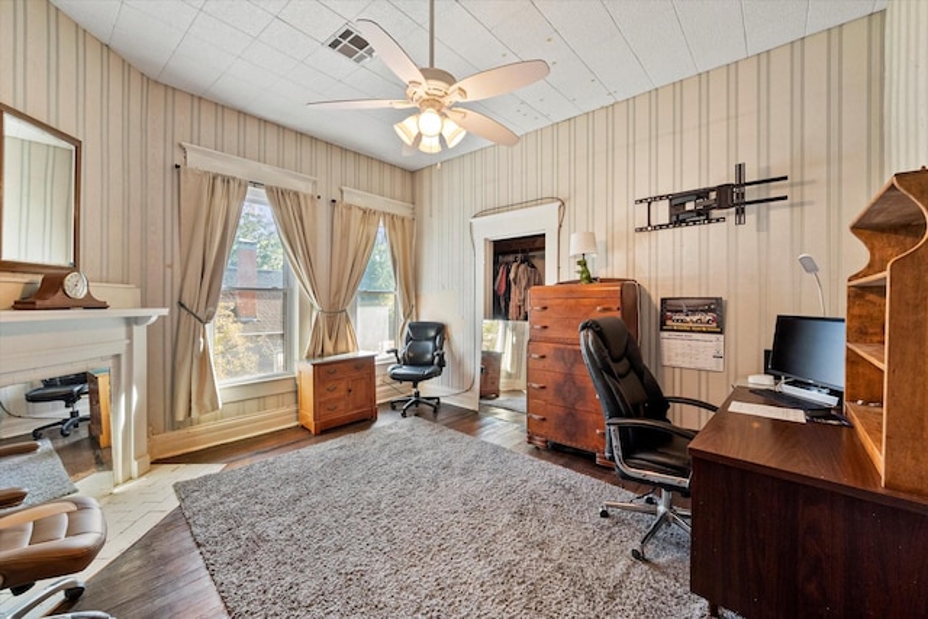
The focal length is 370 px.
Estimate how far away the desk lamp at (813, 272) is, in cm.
210.2
